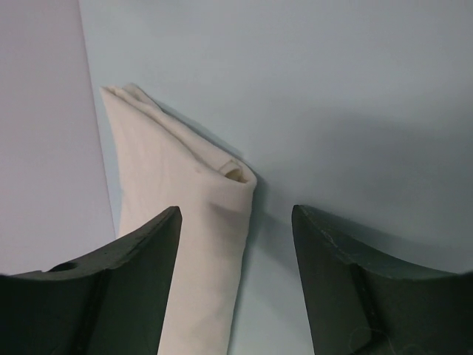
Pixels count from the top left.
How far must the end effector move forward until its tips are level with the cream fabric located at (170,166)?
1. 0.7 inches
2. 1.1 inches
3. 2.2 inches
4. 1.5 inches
3
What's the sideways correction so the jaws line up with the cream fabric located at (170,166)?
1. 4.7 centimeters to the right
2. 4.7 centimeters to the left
2
